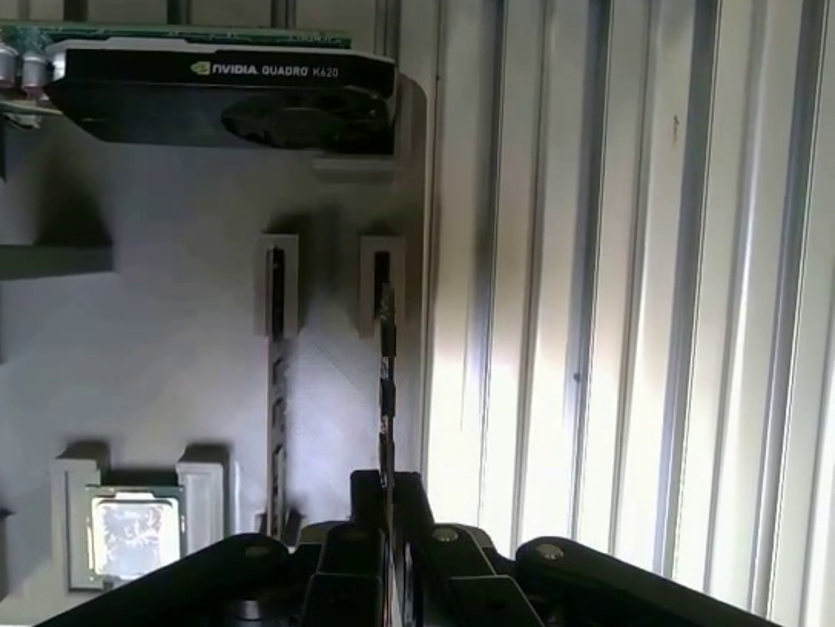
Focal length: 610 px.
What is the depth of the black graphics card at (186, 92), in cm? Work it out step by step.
True size ≈ 8.8 cm
Opposite edges: (46, 86), (393, 103)
Size in the image = sqrt((393 - 46)^2 + (103 - 86)^2) = 347 px
Distance from the camera = focal length * true size / size in the image = 610 * 8.8 / 347 = 15.5 cm
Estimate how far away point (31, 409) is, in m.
0.232
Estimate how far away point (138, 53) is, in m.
0.148
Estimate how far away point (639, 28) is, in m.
0.224
